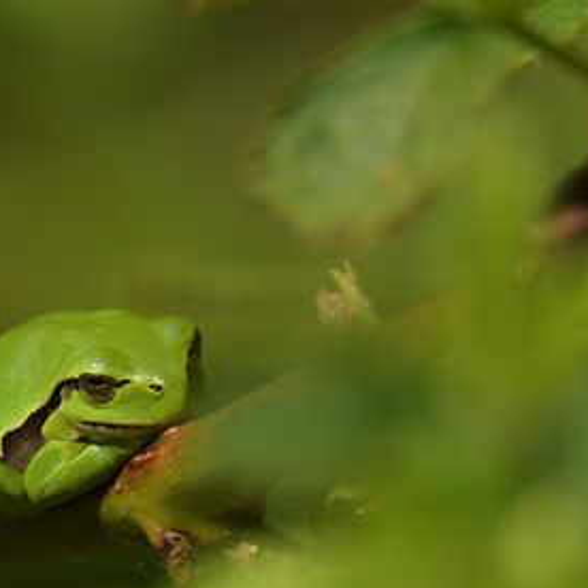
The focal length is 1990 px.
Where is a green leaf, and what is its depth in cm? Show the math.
Location: (380, 126)
Endpoints: (273, 211), (501, 35)
Size in pixels = √((501 - 273)² + (211 - 35)²) = 288 px
Physical size ≈ 3.7 cm
Depth = focal length · physical size / size in pixels = 1990 · 3.7 / 288 = 25.6 cm
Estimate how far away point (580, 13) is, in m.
0.21
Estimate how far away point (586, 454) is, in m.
0.15
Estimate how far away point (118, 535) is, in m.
0.22
